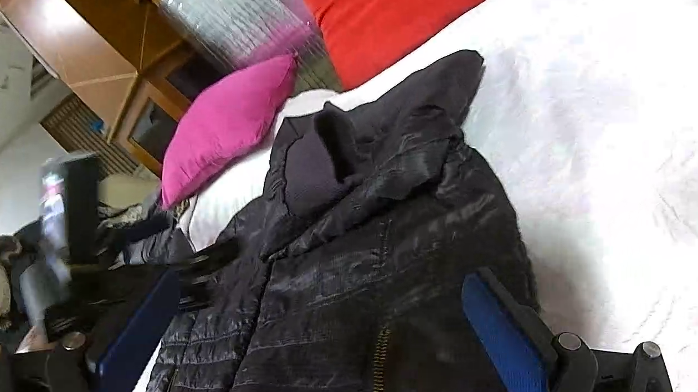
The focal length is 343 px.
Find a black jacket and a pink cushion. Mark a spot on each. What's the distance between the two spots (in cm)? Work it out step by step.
Black jacket: pixel (367, 320), depth ≈ 19.3 cm
Pink cushion: pixel (229, 120), depth ≈ 65.0 cm
Offset across the image ≈ 27.2 cm
Depth offset = 65.0 − 19.3 = 45.7 cm
Distance = √(offset across the image² + depth offset²) = √(27.2² + 45.7²) = 53.2 cm
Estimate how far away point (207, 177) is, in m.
0.72
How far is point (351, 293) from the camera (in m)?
0.22
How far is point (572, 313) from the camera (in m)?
0.12
